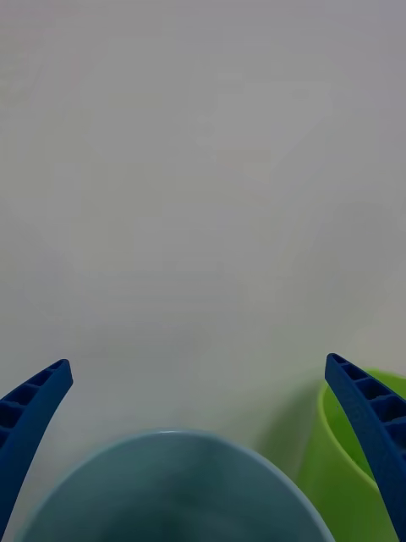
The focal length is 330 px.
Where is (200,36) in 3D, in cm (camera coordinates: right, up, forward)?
(-0.1, 13.1, 18.4)

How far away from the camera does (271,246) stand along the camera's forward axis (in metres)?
0.249

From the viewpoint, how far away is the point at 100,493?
21.3cm

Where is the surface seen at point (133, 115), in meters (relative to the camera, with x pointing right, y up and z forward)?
(-0.038, 0.087, 0.184)

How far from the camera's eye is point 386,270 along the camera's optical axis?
0.314m

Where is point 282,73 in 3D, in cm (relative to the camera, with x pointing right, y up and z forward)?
(5.1, 12.5, 20.6)

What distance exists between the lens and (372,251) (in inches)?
11.71

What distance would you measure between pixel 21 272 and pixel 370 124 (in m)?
0.260

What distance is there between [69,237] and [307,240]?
174mm

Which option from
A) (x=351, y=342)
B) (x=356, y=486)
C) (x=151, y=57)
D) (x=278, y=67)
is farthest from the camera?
(x=351, y=342)

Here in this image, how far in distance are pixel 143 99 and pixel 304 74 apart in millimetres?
108

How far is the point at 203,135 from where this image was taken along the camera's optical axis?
200mm

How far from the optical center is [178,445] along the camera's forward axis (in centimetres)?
23.3

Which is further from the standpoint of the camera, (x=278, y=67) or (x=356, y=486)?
(x=356, y=486)

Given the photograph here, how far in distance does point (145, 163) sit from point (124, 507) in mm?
230

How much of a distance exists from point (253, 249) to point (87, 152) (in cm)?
12.8

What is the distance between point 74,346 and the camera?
0.213 metres

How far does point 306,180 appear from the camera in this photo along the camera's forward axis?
0.791 feet

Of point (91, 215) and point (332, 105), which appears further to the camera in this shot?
point (332, 105)

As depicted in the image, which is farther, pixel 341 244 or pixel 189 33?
pixel 341 244

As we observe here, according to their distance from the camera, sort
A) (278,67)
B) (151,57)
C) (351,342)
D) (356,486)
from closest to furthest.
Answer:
1. (151,57)
2. (278,67)
3. (356,486)
4. (351,342)

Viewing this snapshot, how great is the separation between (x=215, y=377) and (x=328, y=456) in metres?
0.103

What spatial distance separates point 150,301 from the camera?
224 mm
